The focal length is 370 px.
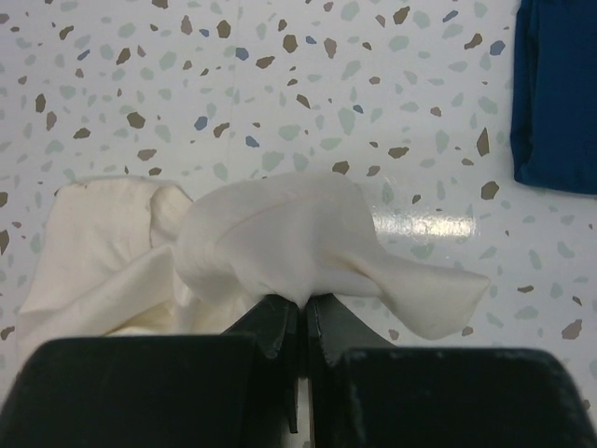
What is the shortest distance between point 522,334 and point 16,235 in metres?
0.52

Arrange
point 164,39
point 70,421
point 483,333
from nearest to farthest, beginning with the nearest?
point 70,421 → point 483,333 → point 164,39

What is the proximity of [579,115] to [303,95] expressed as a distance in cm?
24.0

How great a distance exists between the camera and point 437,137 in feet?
1.14

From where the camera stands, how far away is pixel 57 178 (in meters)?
0.39

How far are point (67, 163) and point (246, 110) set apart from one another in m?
0.20

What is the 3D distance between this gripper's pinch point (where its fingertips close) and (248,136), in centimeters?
24.9

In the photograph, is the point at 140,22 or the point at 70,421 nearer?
the point at 70,421

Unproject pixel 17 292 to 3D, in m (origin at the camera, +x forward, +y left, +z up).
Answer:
(0.386, 0.307, -0.067)

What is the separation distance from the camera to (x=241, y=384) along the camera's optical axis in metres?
0.04

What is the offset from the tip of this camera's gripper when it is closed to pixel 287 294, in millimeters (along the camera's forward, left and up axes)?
(-41, 4, -1)

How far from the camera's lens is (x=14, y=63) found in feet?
1.29

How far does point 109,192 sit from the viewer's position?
0.38 meters

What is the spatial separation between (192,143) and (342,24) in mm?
190

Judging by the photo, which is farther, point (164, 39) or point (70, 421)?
point (164, 39)

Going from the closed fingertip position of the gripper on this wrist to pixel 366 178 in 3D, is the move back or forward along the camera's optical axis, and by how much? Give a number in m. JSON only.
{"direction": "forward", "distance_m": 0.203}

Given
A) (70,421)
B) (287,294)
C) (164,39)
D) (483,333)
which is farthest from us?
(164,39)

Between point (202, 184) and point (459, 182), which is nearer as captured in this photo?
point (459, 182)

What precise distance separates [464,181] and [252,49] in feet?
0.80

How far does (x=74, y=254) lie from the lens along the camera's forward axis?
1.243ft

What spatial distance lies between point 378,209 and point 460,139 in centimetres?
10.1

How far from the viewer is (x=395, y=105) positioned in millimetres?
351

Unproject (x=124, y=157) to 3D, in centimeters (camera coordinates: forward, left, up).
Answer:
(37.8, 18.8, 7.5)

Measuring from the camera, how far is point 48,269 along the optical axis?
37.5 cm

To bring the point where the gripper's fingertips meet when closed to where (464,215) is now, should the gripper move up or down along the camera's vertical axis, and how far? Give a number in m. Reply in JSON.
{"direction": "up", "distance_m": 0.032}

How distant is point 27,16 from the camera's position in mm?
395

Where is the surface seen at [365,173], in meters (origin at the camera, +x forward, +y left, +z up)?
(0.352, -0.057, 0.054)
